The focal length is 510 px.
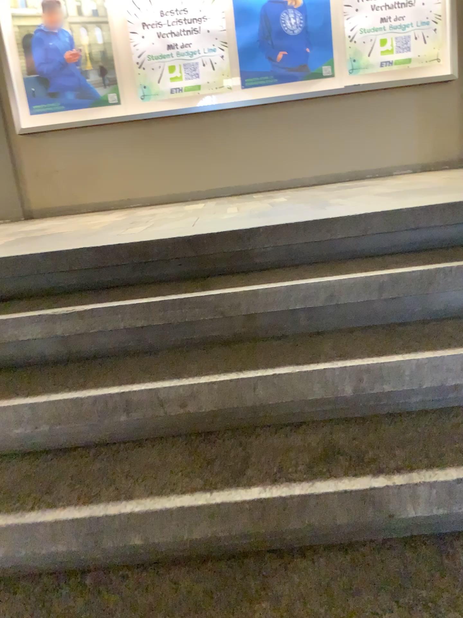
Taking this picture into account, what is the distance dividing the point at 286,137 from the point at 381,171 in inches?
36.5

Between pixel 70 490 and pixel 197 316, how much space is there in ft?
2.04

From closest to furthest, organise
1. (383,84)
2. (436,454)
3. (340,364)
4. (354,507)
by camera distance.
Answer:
(354,507) < (436,454) < (340,364) < (383,84)

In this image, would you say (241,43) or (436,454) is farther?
(241,43)

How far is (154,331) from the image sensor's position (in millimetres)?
1615

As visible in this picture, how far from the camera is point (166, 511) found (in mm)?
1123

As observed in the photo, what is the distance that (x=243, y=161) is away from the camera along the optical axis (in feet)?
15.8

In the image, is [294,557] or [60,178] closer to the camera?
[294,557]

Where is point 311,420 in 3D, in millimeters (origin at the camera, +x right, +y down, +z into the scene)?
(219, 320, 1393)

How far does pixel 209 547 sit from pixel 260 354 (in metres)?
0.53

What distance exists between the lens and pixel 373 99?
467 centimetres

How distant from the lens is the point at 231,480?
3.85 ft

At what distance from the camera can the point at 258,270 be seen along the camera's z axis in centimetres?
182

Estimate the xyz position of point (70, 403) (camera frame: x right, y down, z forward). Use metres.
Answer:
(-0.43, 0.27, 1.37)

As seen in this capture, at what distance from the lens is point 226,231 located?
1860mm

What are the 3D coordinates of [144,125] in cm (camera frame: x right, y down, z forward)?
(-79, -163, 472)

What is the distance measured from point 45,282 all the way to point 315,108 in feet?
11.8

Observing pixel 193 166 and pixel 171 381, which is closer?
pixel 171 381

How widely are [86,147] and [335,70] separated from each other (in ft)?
7.68

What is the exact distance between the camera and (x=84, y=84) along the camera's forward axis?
179 inches

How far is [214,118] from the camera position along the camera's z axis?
4707 millimetres

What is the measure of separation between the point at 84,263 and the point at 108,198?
10.6 ft

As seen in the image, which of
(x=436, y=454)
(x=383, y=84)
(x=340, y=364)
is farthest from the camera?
(x=383, y=84)
